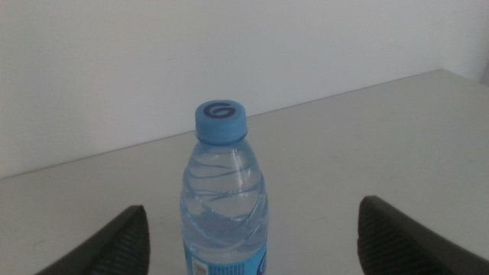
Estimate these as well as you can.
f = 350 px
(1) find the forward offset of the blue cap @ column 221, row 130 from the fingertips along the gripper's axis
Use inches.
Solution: approximately 3.9 inches
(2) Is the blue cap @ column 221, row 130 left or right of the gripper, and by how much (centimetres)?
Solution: 1.8 centimetres left
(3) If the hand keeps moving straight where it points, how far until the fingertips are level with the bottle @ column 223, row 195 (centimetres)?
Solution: approximately 9.8 centimetres
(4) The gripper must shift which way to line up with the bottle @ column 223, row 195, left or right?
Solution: left
